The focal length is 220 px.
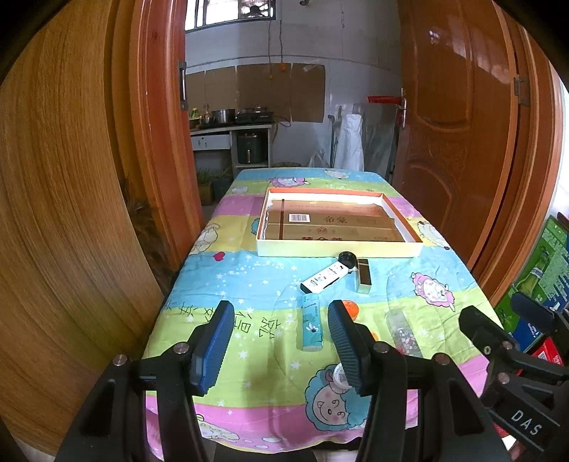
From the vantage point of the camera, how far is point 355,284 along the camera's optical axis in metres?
0.305

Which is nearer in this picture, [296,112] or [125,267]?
[125,267]

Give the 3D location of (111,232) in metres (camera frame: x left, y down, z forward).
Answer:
(0.192, -0.017, 0.190)

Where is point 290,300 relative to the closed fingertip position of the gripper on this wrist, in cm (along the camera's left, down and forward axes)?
(-1.0, 3.5, 15.4)

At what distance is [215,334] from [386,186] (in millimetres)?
735

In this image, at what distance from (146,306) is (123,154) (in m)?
0.221

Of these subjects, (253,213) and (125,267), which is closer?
(125,267)

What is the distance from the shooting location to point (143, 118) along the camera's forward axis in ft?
0.708

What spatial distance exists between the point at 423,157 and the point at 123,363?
3.796ft

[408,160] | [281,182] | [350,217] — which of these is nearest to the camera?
[350,217]

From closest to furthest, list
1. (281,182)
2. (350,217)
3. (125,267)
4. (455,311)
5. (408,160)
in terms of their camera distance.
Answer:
(125,267) < (455,311) < (350,217) < (281,182) < (408,160)

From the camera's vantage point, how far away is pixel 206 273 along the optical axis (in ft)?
1.058

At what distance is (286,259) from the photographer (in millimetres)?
354

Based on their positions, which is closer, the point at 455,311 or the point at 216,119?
the point at 455,311

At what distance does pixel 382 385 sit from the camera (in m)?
0.055

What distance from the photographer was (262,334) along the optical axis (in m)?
0.241

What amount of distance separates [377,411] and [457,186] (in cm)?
86.4

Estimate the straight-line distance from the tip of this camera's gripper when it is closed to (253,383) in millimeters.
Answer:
123

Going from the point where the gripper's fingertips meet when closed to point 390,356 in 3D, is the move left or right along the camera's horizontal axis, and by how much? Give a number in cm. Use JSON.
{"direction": "right", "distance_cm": 4.0}

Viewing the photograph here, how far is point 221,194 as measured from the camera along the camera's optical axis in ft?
6.446

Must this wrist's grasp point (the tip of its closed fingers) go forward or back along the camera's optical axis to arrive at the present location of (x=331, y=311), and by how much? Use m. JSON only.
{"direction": "back", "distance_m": 0.018}

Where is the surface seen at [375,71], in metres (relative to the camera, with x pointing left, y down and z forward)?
(-0.971, -1.846, 1.564)

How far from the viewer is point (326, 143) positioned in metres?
2.051

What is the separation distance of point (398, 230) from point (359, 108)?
2.079 metres

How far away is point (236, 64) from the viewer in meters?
1.580

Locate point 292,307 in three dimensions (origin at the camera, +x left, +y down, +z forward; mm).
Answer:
(-13, 77, 275)

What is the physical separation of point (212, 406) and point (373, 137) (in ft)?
6.443
